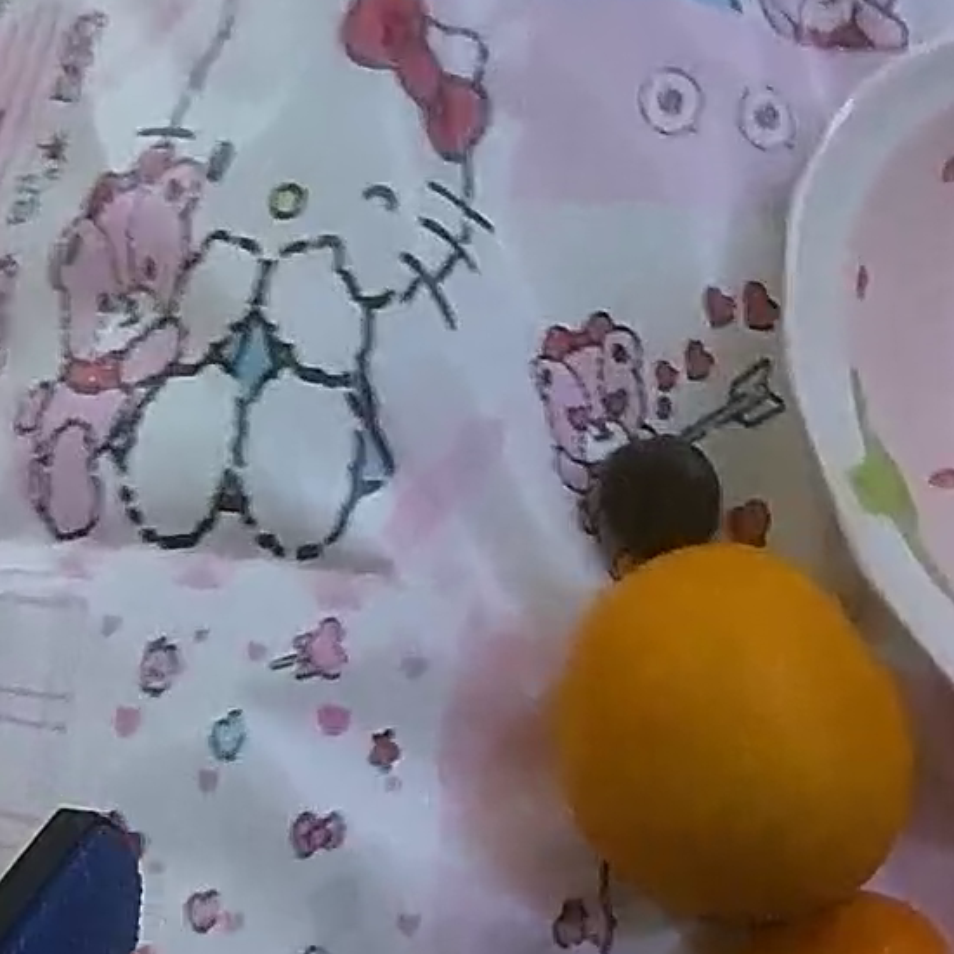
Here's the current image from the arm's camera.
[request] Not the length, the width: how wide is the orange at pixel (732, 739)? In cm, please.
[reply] 5.5 centimetres
